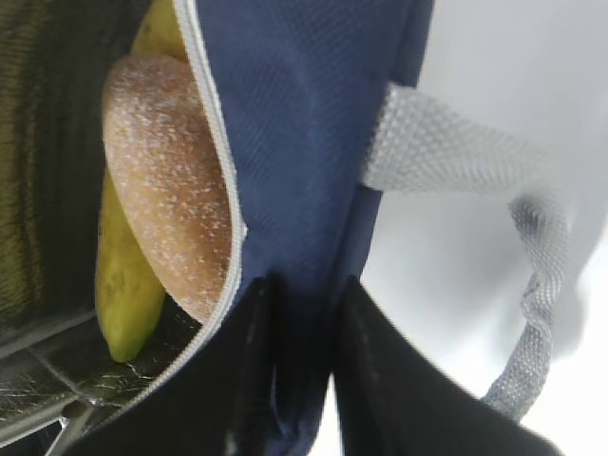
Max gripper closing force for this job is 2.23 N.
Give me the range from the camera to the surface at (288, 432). 112 millimetres
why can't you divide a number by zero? Because no number multiplied by zero gives back a nonzero number, and for zero itself every number would work, so there's no single answer.
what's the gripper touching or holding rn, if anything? Looks like the navy fabric
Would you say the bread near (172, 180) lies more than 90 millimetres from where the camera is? Yes
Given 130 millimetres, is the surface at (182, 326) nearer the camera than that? No
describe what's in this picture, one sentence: A close-up of an open navy fabric bag with a light strap, with a brown bread-like item and something yellow inside, and blurry dark gripper fingers at the bottom.
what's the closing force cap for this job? The closing force is capped at 2.23 N.
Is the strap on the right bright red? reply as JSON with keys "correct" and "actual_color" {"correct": false, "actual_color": "light grey"}
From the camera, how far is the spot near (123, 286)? 227 millimetres
